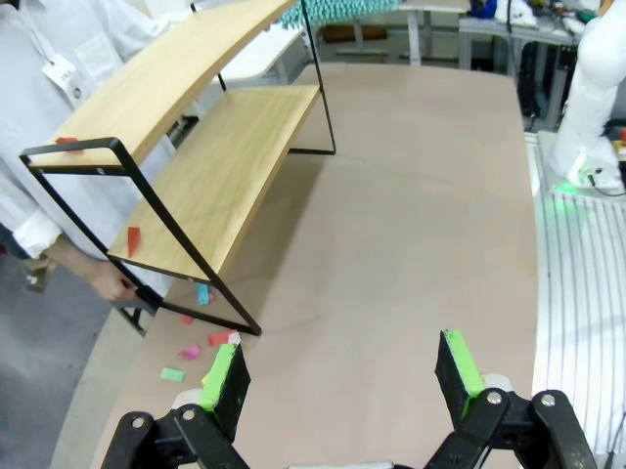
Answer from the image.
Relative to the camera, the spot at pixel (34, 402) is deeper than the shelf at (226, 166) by 89.7 cm.
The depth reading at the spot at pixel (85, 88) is 52.6 cm.
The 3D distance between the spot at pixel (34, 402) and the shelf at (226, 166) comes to 201.3 cm.
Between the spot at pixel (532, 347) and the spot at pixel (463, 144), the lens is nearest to the spot at pixel (532, 347).
